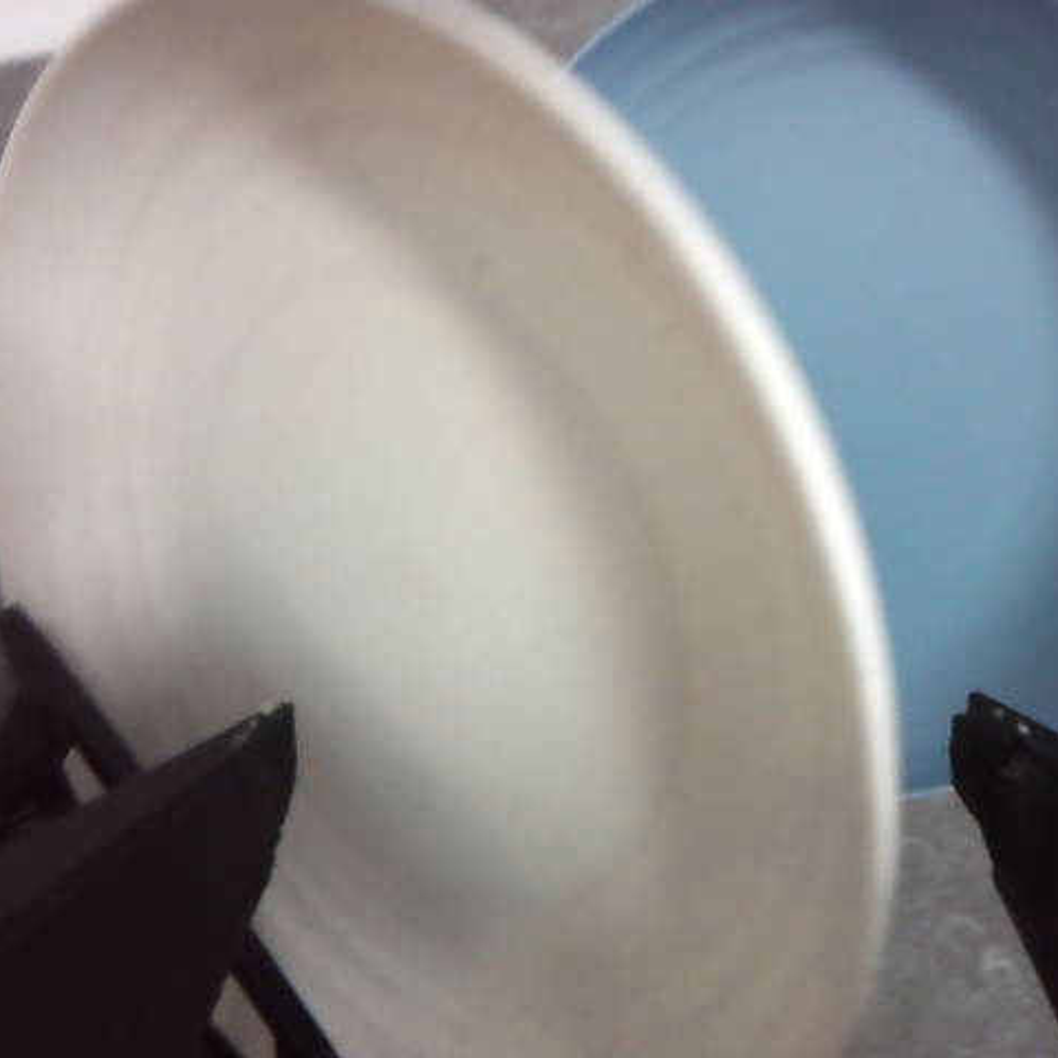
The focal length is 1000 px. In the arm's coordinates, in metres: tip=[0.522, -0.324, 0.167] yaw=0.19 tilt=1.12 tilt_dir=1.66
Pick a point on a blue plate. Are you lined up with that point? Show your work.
Blue plate: at (1001, 243)
Where the gripper would land if lowered straight down: (578, 868)
Gap right in the picture ≈ 0.083 m
Gap up in the picture ≈ 0.129 m
Picture right, in the arm's axes = (cos(yaw), sin(yaw)) = (cos(0.19), sin(0.19)) = (0.982, 0.189)
Picture up, in the arm's axes = (-sin(yaw), cos(yaw)) = (-0.189, 0.982)
Move = gap right · picture right + gap up · picture up = 0.083 · (0.982, 0.189) + 0.129 · (-0.189, 0.982) = (0.057, 0.142) m
New position = tip + move = (0.522, -0.324) + (0.057, 0.142) = (0.579, -0.182) m
Length of the move = √(0.057² + 0.142²) = 0.153 m
Lined up (within 0.02 m)? 0.153 ≥ 0.02, so no
